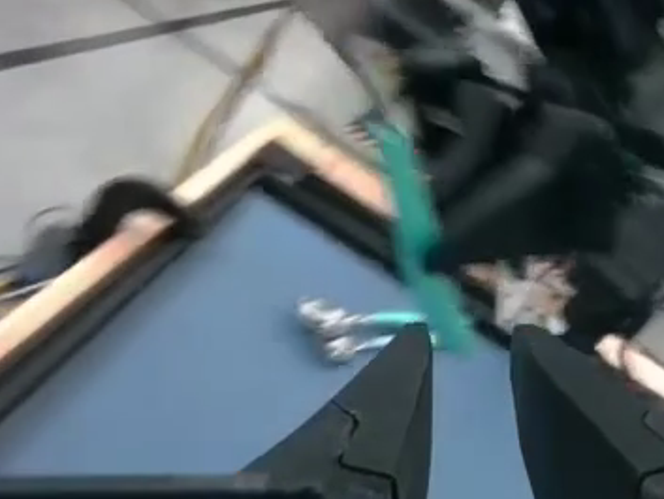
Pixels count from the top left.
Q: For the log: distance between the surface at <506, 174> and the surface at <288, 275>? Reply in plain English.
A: Taking depth into account, the surface at <506, 174> and the surface at <288, 275> are 33 cm apart.
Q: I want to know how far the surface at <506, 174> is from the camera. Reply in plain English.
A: The photo places the surface at <506, 174> at a depth of 22 cm.
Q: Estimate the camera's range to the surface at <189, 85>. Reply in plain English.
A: The surface at <189, 85> is at a depth of 262 cm.
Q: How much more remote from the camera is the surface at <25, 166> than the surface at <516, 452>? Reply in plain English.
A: The distance from the camera to the surface at <25, 166> minus the distance to the surface at <516, 452> comes out to 130 cm.
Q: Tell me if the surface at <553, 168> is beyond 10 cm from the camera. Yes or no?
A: yes
